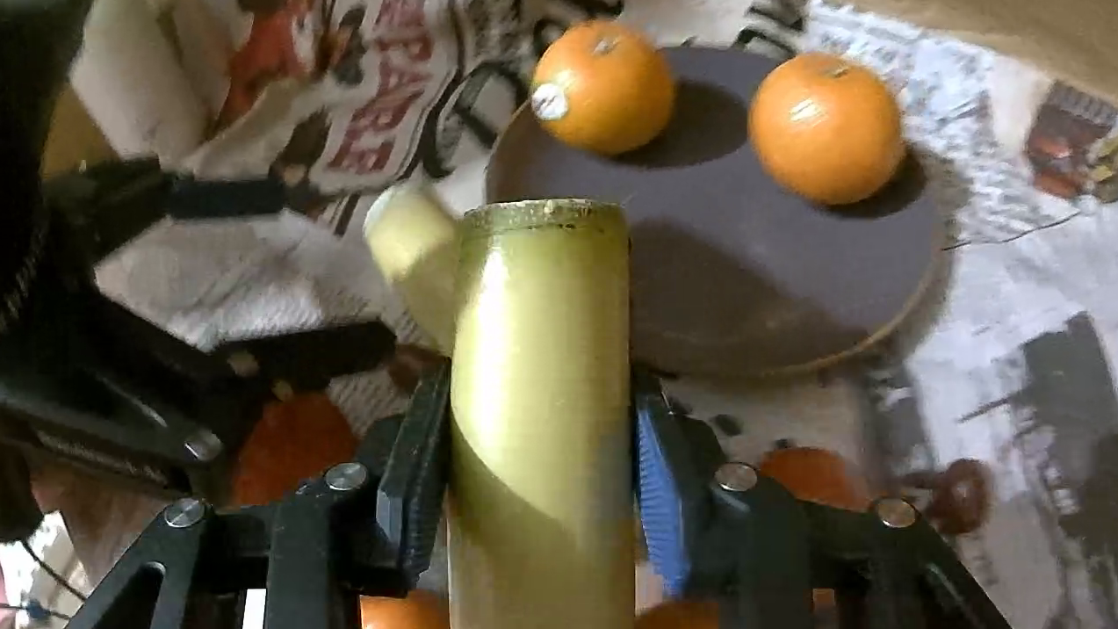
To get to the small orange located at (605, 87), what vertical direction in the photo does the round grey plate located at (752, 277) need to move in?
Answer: up
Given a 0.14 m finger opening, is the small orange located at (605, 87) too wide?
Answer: No.
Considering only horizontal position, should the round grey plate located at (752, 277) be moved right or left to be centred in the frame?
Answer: left
